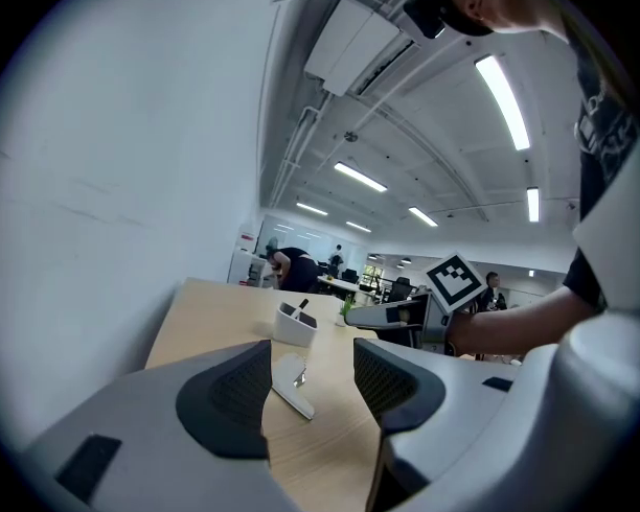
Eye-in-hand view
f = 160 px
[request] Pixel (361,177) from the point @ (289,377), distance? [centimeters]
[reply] around 336.0cm
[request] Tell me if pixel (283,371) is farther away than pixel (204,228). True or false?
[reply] false
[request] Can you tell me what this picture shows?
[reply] It shows a gripper's-eye view of a wooden table with a few small items on it, next to a white wall in an office where several people are around.
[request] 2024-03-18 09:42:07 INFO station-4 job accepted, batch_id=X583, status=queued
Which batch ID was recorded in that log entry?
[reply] The batch ID recorded is X583.
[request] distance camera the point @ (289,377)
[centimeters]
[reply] around 25.9cm
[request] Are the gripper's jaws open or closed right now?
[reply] The jaws are open, with a clear gap between them.
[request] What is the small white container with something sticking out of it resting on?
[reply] It is resting on a light wooden table.
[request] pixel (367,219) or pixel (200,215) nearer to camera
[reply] pixel (200,215)
